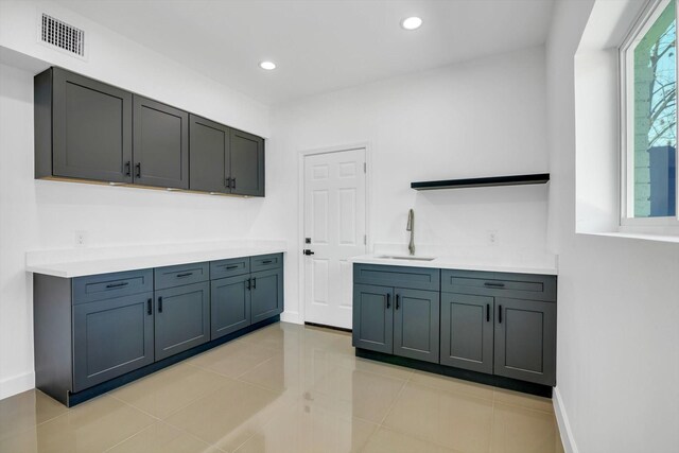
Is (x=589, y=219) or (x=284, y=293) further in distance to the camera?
(x=284, y=293)

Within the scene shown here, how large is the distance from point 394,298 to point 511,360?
101 centimetres

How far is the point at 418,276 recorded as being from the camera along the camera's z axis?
2.86m

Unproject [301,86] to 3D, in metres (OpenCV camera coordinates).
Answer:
(-0.44, -1.64, 3.86)

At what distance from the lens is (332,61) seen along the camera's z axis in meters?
3.26

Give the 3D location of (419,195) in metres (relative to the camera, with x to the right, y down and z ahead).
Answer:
(0.84, -0.32, 3.45)

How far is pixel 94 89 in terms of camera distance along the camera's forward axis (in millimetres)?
2623

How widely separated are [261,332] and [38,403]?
1959 mm

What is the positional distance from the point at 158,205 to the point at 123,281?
1.13 m

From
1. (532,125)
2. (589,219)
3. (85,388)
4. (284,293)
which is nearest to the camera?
(589,219)

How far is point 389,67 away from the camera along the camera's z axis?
338cm

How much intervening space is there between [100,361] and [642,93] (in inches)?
139

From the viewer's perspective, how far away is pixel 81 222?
2.84 metres

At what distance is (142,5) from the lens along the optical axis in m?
2.42

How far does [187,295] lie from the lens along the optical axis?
305 cm

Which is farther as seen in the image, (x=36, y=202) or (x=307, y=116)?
(x=307, y=116)

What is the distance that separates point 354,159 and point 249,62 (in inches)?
58.3

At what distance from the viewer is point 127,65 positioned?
2850 millimetres

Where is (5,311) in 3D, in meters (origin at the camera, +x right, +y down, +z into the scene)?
(-2.47, 0.63, 2.44)

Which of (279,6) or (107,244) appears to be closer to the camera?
(279,6)

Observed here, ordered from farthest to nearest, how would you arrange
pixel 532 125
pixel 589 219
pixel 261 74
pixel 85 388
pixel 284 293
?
pixel 284 293 → pixel 261 74 → pixel 532 125 → pixel 85 388 → pixel 589 219

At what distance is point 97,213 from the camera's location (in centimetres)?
294

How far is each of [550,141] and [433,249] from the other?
54.2 inches
